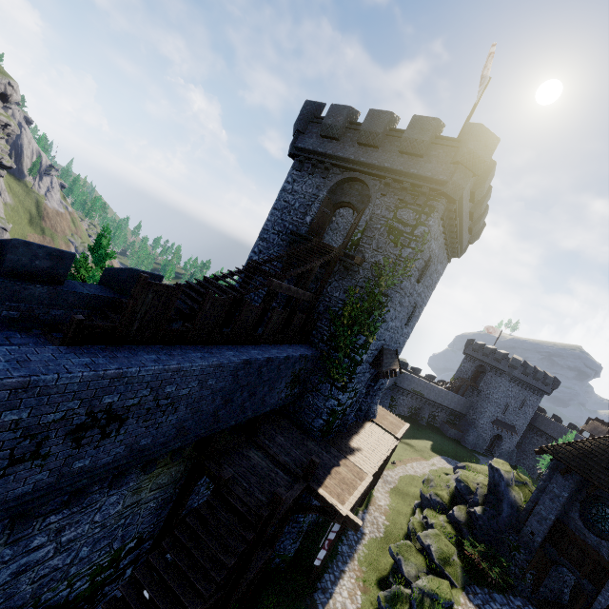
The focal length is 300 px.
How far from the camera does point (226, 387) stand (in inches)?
381

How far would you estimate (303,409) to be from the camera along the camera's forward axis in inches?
653

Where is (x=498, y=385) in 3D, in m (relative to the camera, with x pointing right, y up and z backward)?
(32.81, -13.79, -51.59)

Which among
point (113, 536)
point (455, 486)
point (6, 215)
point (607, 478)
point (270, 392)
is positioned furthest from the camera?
point (6, 215)

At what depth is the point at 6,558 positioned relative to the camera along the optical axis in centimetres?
628

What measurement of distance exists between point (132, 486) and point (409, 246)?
14.6 meters

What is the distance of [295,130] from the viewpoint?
19.1 metres

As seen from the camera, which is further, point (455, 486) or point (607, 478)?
point (455, 486)

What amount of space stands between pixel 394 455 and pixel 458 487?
1439cm

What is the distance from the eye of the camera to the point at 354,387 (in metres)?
16.8

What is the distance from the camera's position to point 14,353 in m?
4.93

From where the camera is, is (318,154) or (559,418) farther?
(559,418)

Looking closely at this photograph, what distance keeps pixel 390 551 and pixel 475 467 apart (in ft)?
46.9

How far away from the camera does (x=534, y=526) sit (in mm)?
17719

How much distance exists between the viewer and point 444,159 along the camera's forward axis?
14742mm

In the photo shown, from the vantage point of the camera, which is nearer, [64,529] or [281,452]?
[64,529]

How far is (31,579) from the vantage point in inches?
281

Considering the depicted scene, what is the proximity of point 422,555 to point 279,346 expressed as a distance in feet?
50.7

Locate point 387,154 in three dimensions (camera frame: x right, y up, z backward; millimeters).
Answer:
(4413, 7944, -16141)

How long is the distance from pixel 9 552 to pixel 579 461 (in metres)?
24.5

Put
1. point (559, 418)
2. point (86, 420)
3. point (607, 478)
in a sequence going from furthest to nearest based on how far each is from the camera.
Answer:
1. point (559, 418)
2. point (607, 478)
3. point (86, 420)

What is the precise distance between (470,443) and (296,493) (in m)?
51.5

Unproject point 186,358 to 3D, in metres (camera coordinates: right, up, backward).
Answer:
(-3.03, -1.39, -7.85)
